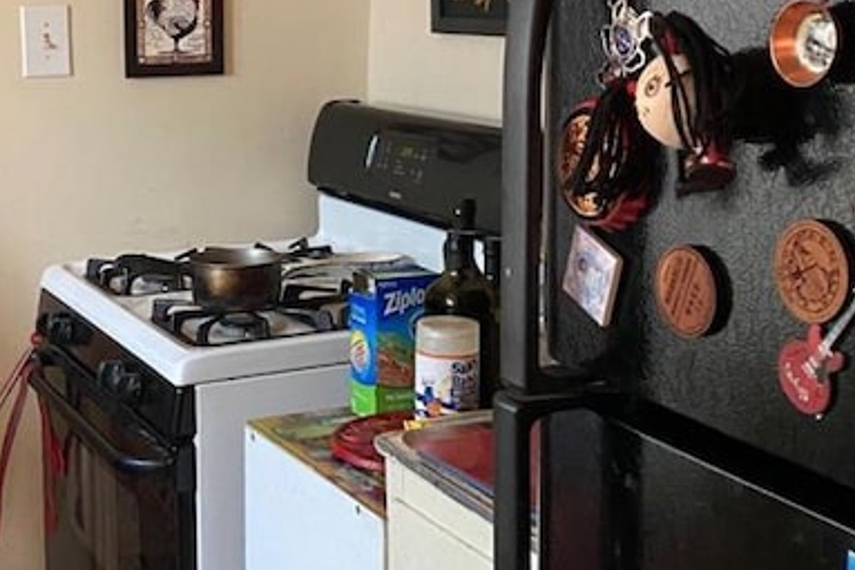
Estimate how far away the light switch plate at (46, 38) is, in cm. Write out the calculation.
Edge pixels: (46, 4), (46, 80)
Real size ≈ 13.8 cm
Size in pixels = 80 - 4 = 76 px
Focal length ≈ 1440 px
Distance = focal length * real size / size in pixels = 1440 * 13.8 / 76 = 261.5 cm
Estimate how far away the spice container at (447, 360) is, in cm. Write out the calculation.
Edge pixels: (446, 315), (445, 416)
Real size ≈ 11.3 cm
Size in pixels = sqrt((446 - 445)^2 + (416 - 315)^2) = 101 px
Distance = focal length * real size / size in pixels = 1440 * 11.3 / 101 = 161.1 cm
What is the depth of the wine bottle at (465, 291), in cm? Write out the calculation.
Edge pixels: (467, 200), (481, 406)
Real size ≈ 25.4 cm
Size in pixels = sqrt((481 - 467)^2 + (406 - 200)^2) = 206 px
Distance = focal length * real size / size in pixels = 1440 * 25.4 / 206 = 177.6 cm
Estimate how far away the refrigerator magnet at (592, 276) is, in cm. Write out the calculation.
Edge pixels: (579, 225), (607, 327)
Real size ≈ 7.1 cm
Size in pixels = sqrt((607 - 579)^2 + (327 - 225)^2) = 106 px
Distance = focal length * real size / size in pixels = 1440 * 7.1 / 106 = 96.5 cm
